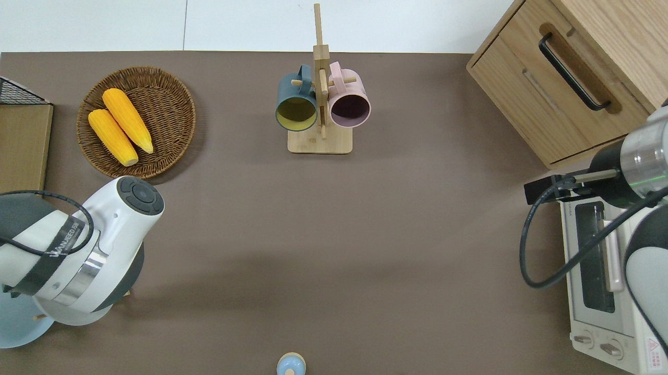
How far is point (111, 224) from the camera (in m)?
0.455
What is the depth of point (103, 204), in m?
0.469
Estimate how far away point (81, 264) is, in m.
0.421
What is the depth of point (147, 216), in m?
0.482
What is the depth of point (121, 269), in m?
0.453
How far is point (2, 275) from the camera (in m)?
0.387
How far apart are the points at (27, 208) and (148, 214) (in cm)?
12.4
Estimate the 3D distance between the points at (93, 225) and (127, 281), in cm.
9.0
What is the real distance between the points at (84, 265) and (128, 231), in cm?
6.1
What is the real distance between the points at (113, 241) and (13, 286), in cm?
10.4
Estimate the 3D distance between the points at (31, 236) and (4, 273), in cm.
4.5
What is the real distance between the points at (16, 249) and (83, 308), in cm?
10.1
